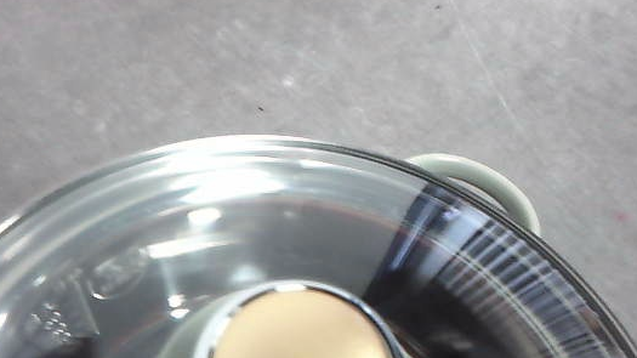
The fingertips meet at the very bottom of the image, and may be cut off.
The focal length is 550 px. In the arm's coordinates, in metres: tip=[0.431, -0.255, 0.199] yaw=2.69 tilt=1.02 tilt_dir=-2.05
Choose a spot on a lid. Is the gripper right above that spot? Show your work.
Lid: pixel (186, 223)
Spot straight below the gripper: (263, 347)
Offset right in the picture: about -0.030 m
Offset up in the picture: about 0.081 m
Picture right, in the arm's axes = (cos(yaw), sin(yaw)) = (cos(2.69), sin(2.69)) = (-0.900, 0.436)
Picture up, in the arm's axes = (-sin(yaw), cos(yaw)) = (-0.436, -0.900)
Move = offset right * picture right + offset up * picture up = -0.030 * (-0.900, 0.436) + 0.081 * (-0.436, -0.900) = (-0.008, -0.086) m
Target = tip + move = (0.431, -0.255) + (-0.008, -0.086) = (0.423, -0.341) m
Distance to move = sqrt((-0.008)^2 + (-0.086)^2) = 0.086 m
Lined up (within 0.02 m)? 0.086 >= 0.02, so no
